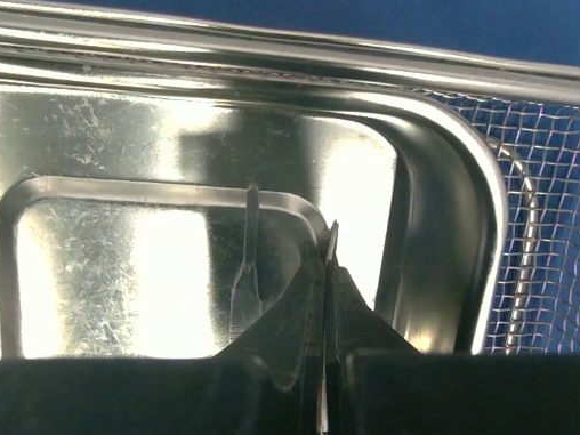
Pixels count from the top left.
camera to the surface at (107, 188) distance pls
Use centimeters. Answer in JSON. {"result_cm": 14.6}
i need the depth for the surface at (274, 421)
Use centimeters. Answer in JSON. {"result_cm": 4.6}
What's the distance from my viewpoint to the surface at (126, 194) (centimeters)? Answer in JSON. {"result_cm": 14.6}
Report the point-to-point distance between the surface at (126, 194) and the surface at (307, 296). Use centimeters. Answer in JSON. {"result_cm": 6.6}
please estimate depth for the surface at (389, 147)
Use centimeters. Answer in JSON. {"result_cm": 14.6}
